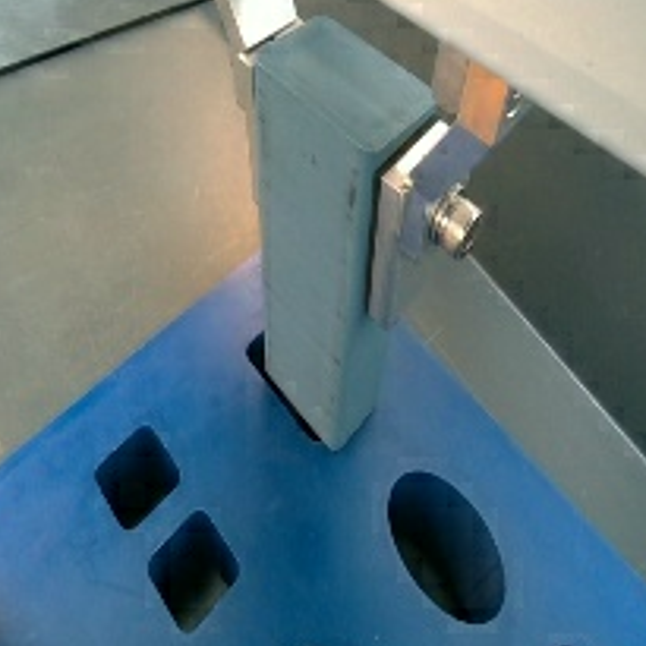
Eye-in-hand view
Query: Could you estimate how far the spot at (196, 316) is from the camera? Answer in a sentence.
Result: It's roughly 203 mm from the lens.
Query: If I'm looking through this camera, how far away is the spot at (461, 512)? Answer in a sentence.
Result: I'd estimate 184 mm.
Query: distance camera the spot at (96, 1)
Tell me briefly.
Result: Approximately 364 mm.
Query: How far is the spot at (67, 603) to the spot at (196, 316)? Tell me briefly.
Result: Around 90 mm, point to point.
Query: How far away from the viewer does the spot at (338, 540) sit? Answer in a sentence.
Result: It's roughly 168 mm from the lens.
